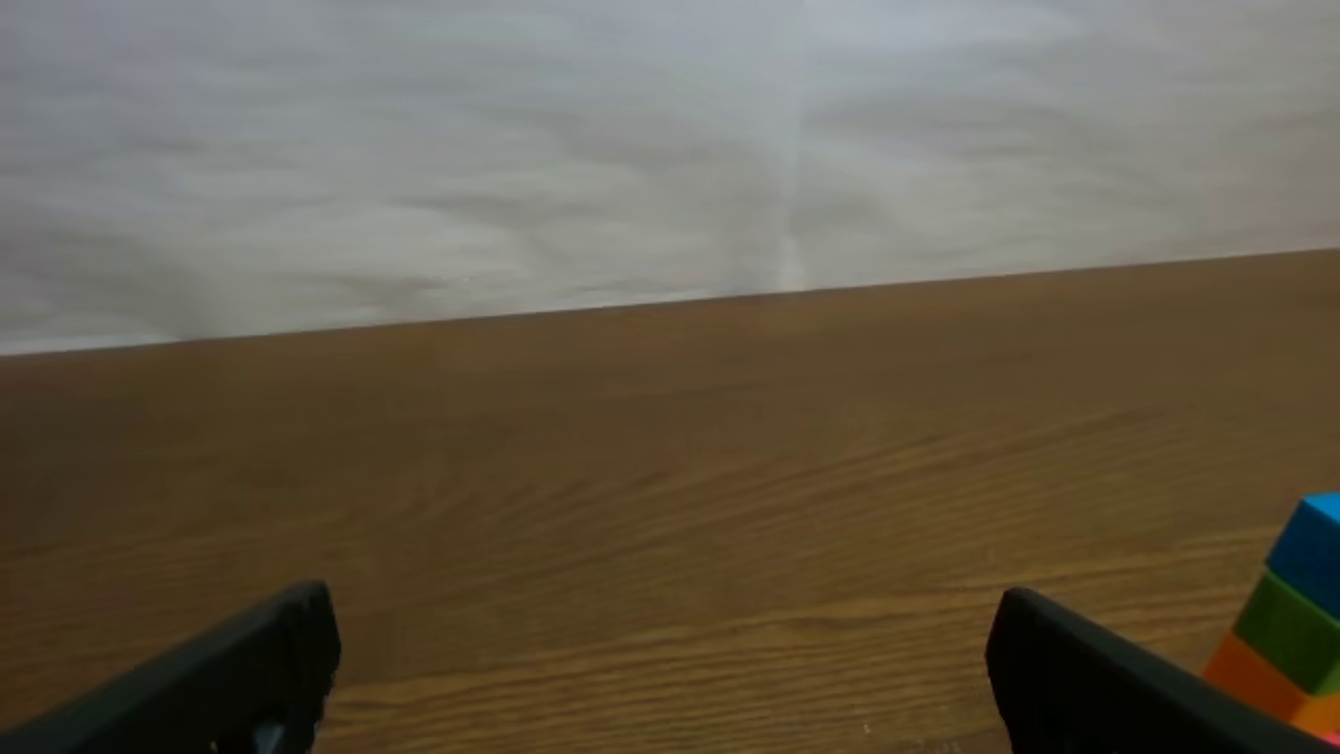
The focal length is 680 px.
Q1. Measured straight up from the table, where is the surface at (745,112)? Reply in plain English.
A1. It's 17.3 cm up.

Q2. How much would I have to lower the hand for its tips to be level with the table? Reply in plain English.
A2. The tips are 17.8 cm up.

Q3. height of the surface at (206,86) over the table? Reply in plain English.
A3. Its height is 20.6 cm.

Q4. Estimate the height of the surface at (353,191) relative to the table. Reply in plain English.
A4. Its height is 12.3 cm.

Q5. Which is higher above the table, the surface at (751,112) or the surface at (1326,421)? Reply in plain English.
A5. The surface at (751,112) is higher.

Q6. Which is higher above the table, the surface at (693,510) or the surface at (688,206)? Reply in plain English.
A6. It's the surface at (688,206).

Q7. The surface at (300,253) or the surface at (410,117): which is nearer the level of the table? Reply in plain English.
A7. It's the surface at (300,253).

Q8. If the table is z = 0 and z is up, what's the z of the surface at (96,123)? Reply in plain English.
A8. Its height is 18.3 cm.

